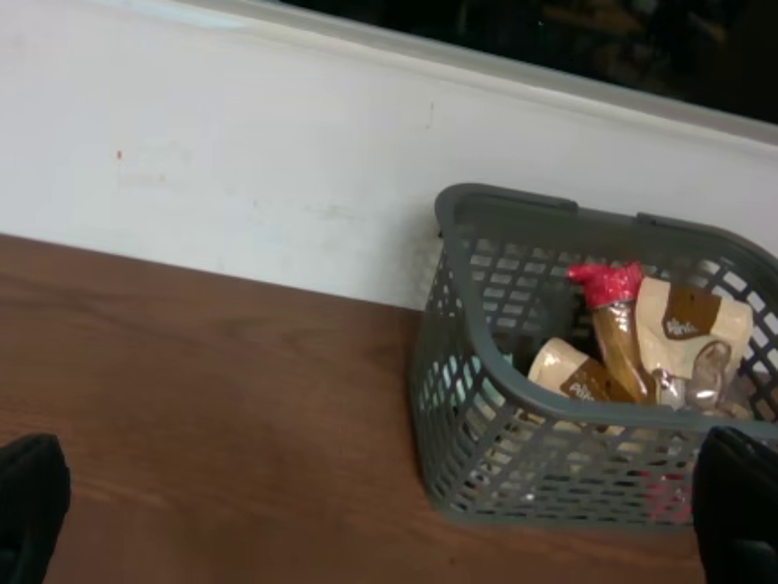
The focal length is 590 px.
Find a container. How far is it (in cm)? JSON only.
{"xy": [541, 459], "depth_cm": 52.1}
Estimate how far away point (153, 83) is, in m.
0.67
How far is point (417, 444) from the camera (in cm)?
70.0
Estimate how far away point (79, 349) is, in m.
0.70
